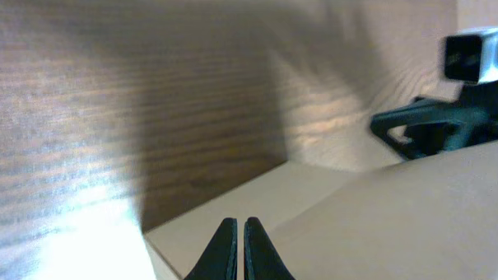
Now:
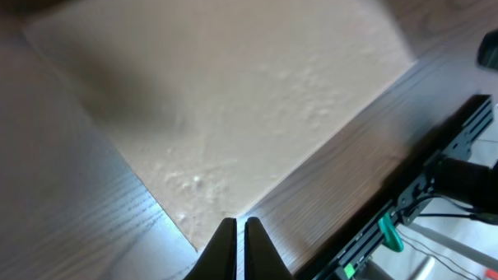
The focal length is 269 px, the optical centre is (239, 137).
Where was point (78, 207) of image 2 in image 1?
out of view
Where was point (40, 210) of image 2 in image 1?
out of view
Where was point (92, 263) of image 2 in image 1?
out of view
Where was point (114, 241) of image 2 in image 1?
out of view
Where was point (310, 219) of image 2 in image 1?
out of view
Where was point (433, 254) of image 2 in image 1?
out of view
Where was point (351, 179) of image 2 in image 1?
out of view
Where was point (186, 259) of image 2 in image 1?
out of view
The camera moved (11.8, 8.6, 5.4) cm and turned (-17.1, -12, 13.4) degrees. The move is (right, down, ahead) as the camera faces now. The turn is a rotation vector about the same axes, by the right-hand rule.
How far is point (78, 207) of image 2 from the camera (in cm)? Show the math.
Same point in image 1: out of view, so can't triangulate
Estimated depth ≈ 23.2 cm
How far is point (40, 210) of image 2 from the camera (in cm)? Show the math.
Same point in image 1: out of view, so can't triangulate
Estimated depth ≈ 21.9 cm
